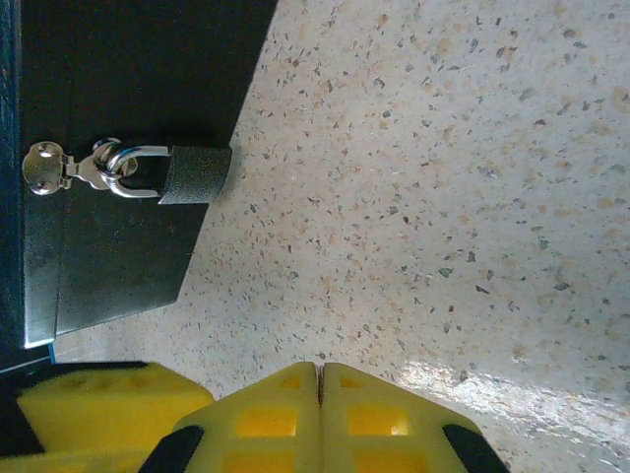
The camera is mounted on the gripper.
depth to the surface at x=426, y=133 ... 11.9 cm
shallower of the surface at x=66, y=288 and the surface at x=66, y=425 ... the surface at x=66, y=425
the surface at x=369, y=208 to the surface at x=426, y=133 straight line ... 3.2 cm
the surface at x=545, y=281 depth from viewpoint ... 10.2 cm
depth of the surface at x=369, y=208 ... 13.8 cm
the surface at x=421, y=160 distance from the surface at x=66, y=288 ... 17.3 cm
